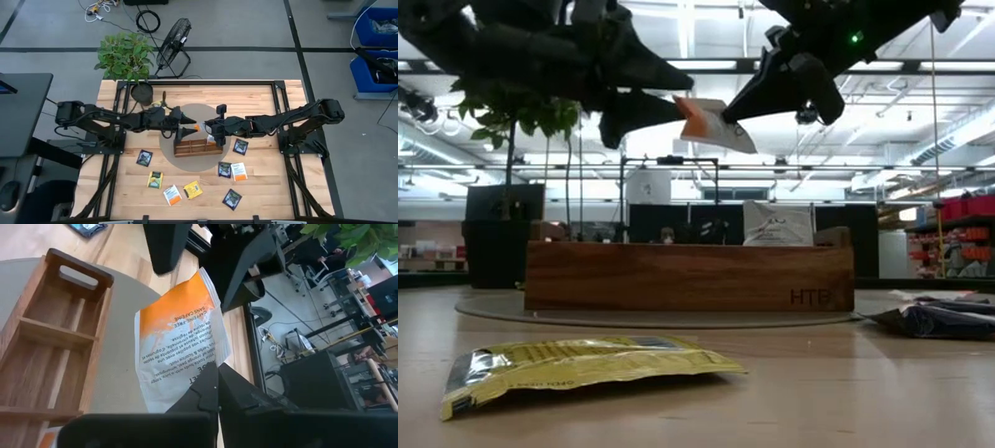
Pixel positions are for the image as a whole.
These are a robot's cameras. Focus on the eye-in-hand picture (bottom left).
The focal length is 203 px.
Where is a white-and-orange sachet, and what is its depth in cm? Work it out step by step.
Location: (180, 342)
Edge pixels: (136, 372), (220, 313)
Span in the image = √((220 − 136)² + (372 − 313)²) = 103 px
Real span ≈ 6.1 cm
Depth = focal length × real span / span in the image = 203 × 6.1 / 103 = 12.0 cm
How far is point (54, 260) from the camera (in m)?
0.219
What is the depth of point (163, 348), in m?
0.120
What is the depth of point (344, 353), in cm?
255.0
